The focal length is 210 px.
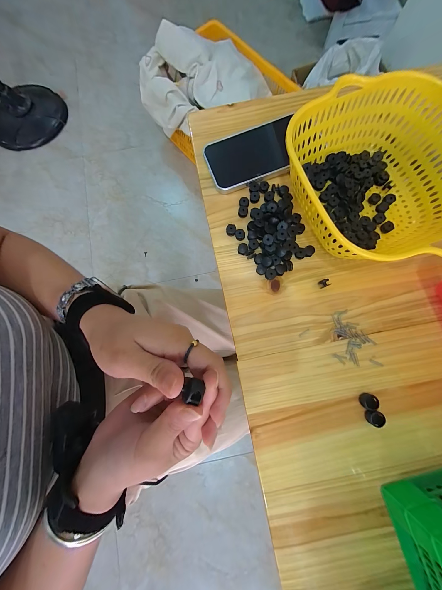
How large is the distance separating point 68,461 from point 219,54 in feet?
4.287

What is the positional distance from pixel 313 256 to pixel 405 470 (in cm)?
26.0

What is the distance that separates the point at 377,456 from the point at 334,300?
17.9 cm

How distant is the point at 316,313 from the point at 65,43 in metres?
2.326

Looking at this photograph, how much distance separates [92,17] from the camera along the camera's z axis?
1521 millimetres

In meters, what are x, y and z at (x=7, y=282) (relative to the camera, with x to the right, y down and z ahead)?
(-0.218, -0.013, 0.216)

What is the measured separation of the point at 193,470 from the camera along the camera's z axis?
907mm

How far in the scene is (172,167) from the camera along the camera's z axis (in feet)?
3.933

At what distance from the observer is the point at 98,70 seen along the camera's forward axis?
4.333ft

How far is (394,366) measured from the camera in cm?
25.4

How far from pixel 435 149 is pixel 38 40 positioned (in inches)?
93.35

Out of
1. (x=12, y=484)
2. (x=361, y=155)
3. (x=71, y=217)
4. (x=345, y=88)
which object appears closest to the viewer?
(x=12, y=484)

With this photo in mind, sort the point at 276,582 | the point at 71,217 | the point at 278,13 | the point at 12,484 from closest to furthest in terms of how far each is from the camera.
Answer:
the point at 12,484 < the point at 276,582 < the point at 71,217 < the point at 278,13

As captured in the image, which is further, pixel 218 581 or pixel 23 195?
pixel 23 195

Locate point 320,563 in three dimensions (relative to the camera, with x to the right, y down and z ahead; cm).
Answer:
(10.3, 27.8, 21.8)

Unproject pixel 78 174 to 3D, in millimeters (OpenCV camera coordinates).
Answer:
(-796, -670, 1178)

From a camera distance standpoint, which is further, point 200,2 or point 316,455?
point 200,2

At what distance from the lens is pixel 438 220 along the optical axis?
0.256 m

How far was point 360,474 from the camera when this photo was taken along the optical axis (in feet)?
0.766

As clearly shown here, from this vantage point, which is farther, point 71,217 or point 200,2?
point 200,2

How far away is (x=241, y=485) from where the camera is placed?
0.877 metres

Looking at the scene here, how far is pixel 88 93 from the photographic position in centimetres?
132.2

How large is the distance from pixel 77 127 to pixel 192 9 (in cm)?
120.5
